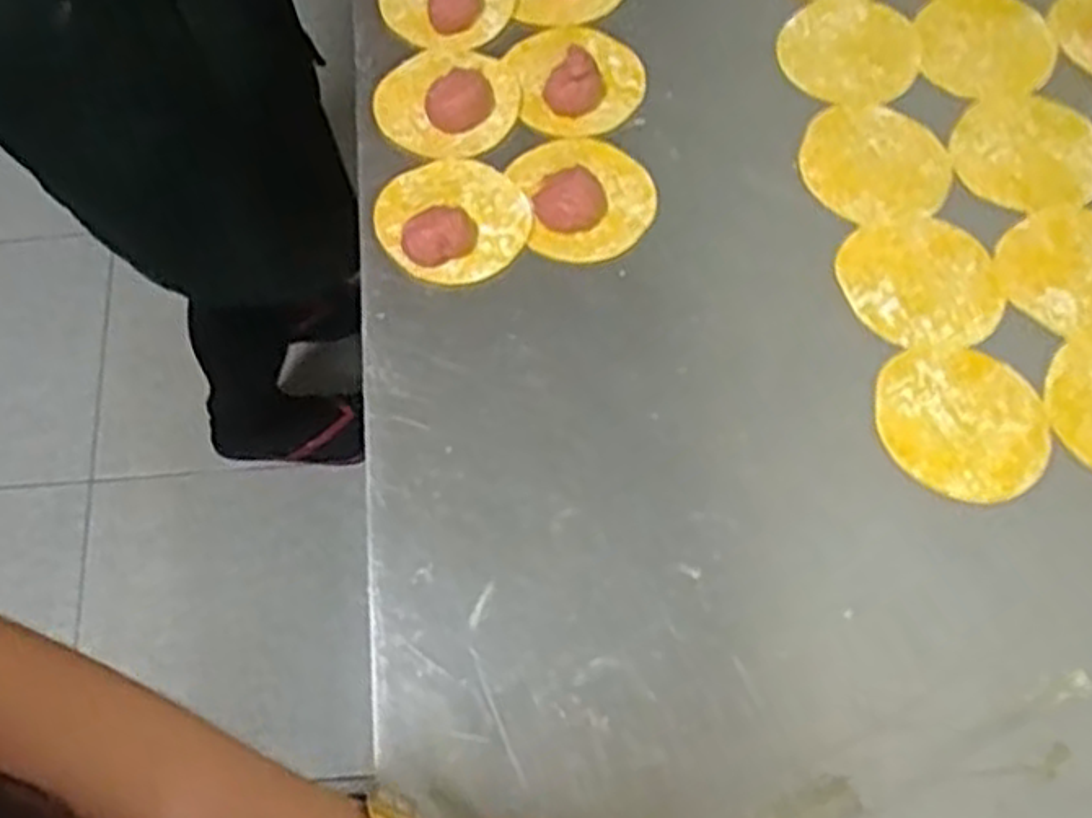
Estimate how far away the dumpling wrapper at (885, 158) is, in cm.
60.1
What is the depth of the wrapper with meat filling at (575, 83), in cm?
61.7
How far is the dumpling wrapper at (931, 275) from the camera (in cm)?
56.4
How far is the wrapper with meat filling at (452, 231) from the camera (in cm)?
58.6
